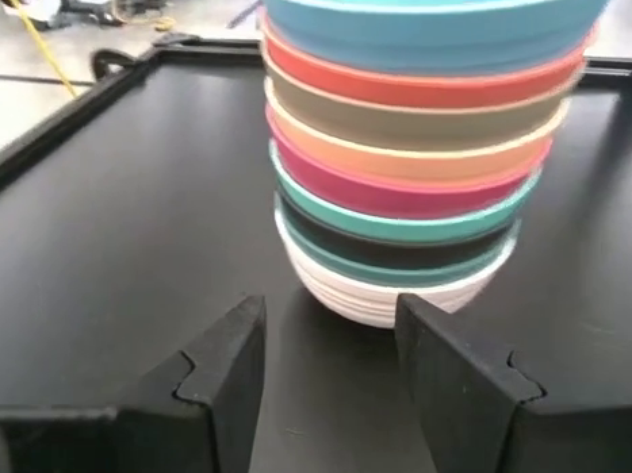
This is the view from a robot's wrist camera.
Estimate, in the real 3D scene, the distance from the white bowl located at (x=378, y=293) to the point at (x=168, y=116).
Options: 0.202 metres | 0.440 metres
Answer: 0.440 metres
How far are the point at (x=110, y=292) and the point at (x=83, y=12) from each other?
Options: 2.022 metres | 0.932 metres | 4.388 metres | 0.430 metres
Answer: 4.388 metres
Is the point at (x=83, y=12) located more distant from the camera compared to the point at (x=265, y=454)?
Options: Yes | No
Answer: Yes
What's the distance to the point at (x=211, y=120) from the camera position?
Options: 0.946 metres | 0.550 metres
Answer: 0.550 metres
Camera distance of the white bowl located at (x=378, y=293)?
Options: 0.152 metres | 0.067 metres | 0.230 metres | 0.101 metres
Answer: 0.230 metres
